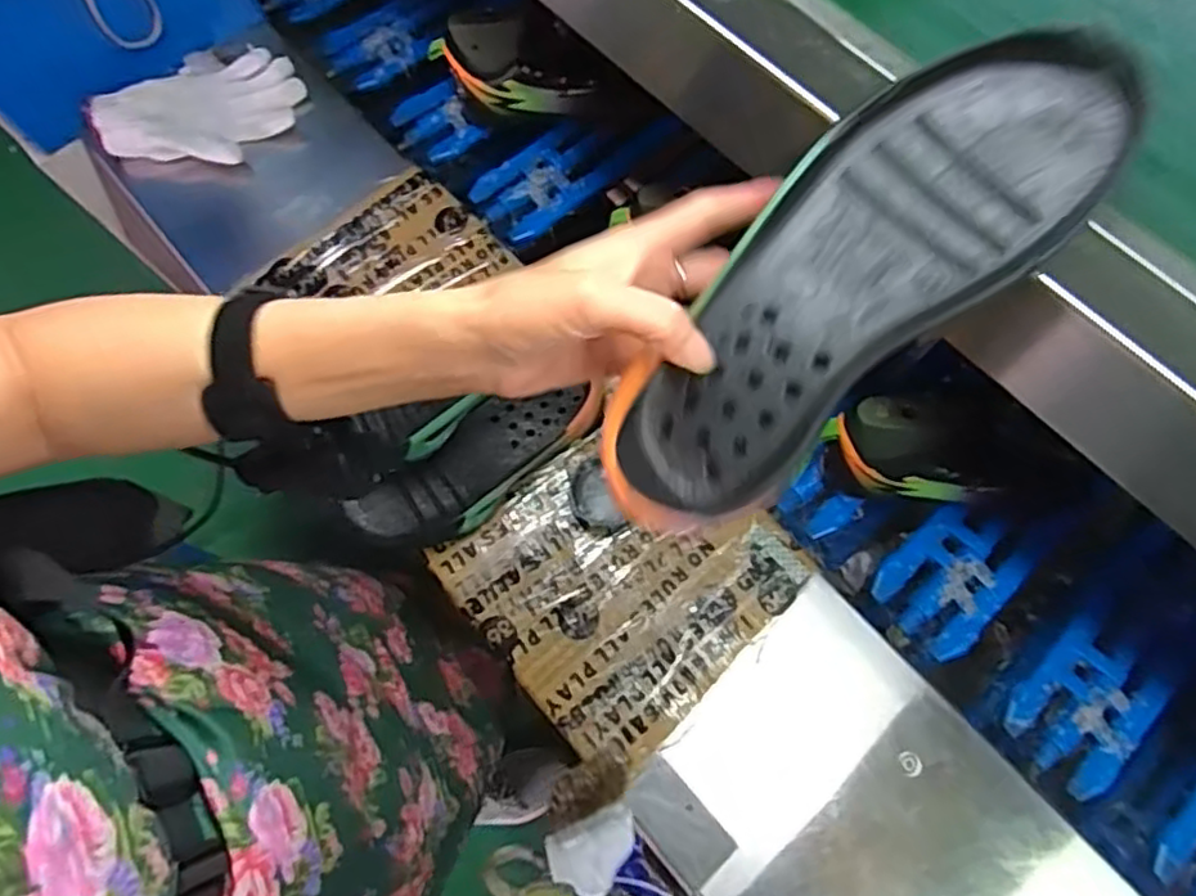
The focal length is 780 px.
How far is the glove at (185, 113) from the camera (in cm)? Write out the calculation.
Edges: (104, 151), (295, 70)
Actual size ≈ 21.6 cm
Apparent size = √((295 - 104)² + (151 - 70)²) = 207 px
Depth = focal length · actual size / apparent size = 780 · 21.6 / 207 = 81.4 cm
